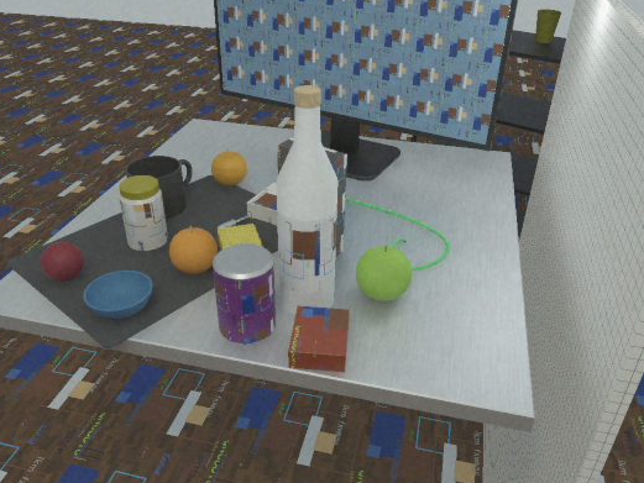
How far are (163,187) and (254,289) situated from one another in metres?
0.353

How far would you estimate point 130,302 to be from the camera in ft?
2.599

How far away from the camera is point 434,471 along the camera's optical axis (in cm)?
144.8

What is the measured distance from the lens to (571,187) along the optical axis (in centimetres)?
89.7

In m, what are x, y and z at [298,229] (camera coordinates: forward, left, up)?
(0.709, 0.029, 0.015)

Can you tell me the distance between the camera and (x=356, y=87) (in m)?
1.118

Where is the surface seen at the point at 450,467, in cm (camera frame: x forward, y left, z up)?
(145.7, -32.0, -56.2)

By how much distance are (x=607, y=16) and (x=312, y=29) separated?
1.711 feet

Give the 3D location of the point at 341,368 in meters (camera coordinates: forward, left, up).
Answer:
(0.694, -0.024, -0.152)

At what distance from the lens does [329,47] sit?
110.6cm

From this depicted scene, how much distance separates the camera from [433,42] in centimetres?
100.4

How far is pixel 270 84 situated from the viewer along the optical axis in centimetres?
121.5

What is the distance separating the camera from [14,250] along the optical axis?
2.224m

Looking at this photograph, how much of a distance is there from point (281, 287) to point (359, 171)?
425 millimetres

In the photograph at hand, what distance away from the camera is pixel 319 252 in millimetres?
731

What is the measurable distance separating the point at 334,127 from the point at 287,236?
533mm
